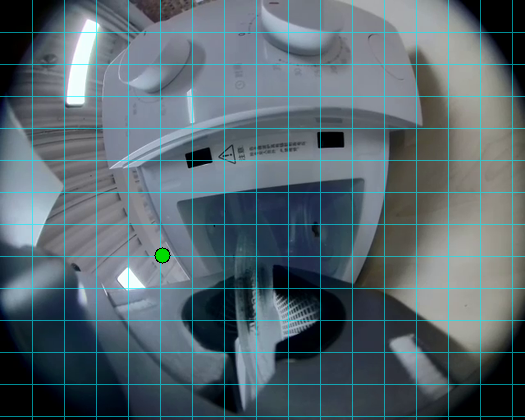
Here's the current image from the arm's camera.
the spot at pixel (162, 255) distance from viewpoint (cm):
138
